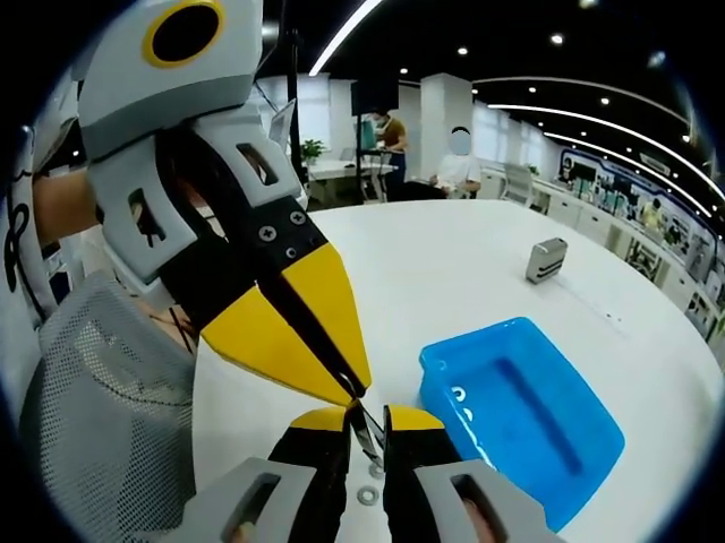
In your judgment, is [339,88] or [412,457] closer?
[412,457]

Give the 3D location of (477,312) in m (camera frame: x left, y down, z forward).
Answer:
(-0.143, 0.033, 0.283)

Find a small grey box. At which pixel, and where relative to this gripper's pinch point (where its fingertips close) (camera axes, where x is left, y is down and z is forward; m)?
(546,259), offset (-0.291, -0.107, 0.182)

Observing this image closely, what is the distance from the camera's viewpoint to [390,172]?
2.179 m

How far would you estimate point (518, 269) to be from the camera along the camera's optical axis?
37.7 centimetres

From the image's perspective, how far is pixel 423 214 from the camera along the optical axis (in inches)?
25.35

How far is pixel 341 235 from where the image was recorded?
50.3cm

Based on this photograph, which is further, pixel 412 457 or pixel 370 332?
pixel 370 332

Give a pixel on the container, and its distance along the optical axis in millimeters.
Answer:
(531, 424), 146 millimeters

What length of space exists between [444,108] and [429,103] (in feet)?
1.070

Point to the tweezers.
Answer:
(365, 429)

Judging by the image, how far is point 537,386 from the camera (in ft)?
0.533

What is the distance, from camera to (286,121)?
0.599 metres

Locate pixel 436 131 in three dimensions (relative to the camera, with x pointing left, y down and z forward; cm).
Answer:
(-110.0, -242.3, 303.4)

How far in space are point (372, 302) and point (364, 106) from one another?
6.066 ft

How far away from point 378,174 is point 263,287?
7.490 ft

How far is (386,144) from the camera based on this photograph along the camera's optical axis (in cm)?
211.0

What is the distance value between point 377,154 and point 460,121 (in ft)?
8.056

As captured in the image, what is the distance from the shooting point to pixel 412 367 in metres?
0.218

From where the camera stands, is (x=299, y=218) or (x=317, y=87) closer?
(x=299, y=218)
